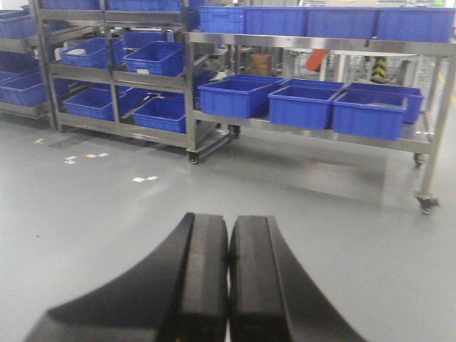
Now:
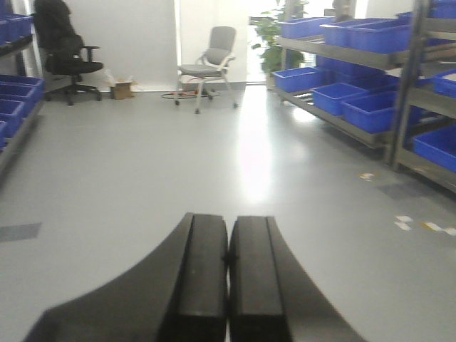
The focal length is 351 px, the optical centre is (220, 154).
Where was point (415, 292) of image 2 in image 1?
[303, 240]
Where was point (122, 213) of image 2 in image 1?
[35, 215]
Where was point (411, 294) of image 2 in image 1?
[300, 242]
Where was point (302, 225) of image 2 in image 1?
[212, 203]
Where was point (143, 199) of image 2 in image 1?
[55, 199]
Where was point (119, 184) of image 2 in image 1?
[25, 189]
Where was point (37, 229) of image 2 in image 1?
out of view
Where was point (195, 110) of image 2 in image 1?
hidden
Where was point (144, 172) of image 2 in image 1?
[52, 174]
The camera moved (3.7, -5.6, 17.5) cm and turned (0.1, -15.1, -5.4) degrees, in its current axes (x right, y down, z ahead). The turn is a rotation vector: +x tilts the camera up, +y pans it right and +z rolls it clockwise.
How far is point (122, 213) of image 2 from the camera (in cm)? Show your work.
Same point in image 1: (35, 215)
Lens distortion: small
With the camera's turn undone = (35, 215) rotated by (-0.1, 15.1, 5.4) degrees = (137, 198)
Shift in x = 137 − 122 = 15 px
Pixels from centre = 137 − 220 = -83 px
Depth = (focal length × move right − pixels from centre × move ahead) ÷ shift = (351 × 3.7 − (-83) × 17.5) ÷ 15 = (1298.7 − (-1452.5)) ÷ 15 = 2751.2 ÷ 15 = 183.4 cm
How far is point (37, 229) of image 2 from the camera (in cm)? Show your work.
Same point in image 1: out of view, so can't triangulate
Estimated depth ≈ 173.6 cm
